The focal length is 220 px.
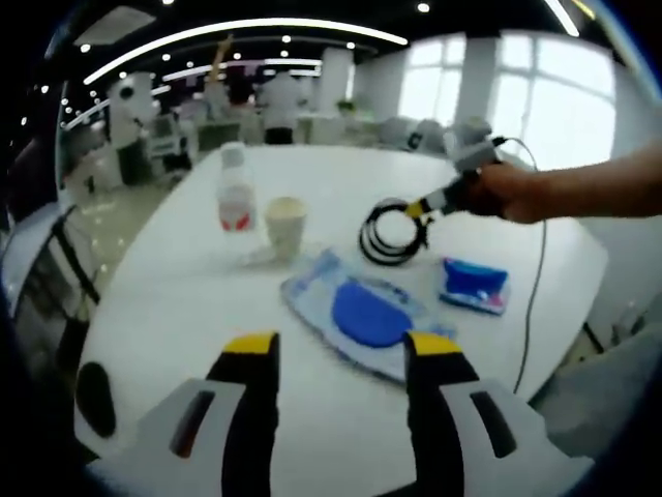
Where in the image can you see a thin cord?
[532,300]

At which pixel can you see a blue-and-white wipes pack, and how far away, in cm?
[357,314], 25.5 cm

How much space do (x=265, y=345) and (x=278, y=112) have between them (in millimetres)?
2671

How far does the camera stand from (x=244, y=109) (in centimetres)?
133.1

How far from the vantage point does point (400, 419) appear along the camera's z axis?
0.159 metres

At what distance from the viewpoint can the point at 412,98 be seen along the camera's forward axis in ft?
11.259

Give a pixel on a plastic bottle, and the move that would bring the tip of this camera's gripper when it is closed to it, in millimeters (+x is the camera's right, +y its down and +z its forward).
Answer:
[236,197], offset (-126, -108, 125)

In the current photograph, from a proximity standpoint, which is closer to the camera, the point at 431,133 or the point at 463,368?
the point at 463,368

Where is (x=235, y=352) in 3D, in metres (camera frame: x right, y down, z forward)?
(-0.048, 0.050, 0.085)

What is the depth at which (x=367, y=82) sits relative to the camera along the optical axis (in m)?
4.639

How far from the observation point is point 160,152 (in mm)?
1856

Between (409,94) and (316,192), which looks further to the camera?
(409,94)

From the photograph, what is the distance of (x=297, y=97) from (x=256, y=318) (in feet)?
8.634

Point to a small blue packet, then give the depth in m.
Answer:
(474, 285), 0.305 m

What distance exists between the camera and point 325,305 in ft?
0.857

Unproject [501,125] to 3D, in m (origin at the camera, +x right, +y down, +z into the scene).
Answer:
(1.971, -1.438, 1.860)

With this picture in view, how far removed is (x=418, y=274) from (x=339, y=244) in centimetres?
14.3

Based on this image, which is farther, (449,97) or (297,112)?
(449,97)

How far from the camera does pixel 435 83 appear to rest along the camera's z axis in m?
2.737

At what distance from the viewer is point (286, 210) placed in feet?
1.030

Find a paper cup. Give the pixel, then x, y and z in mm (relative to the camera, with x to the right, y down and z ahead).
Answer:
(284, 226), at (-74, -24, 292)

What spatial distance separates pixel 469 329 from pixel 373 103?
581.3 cm
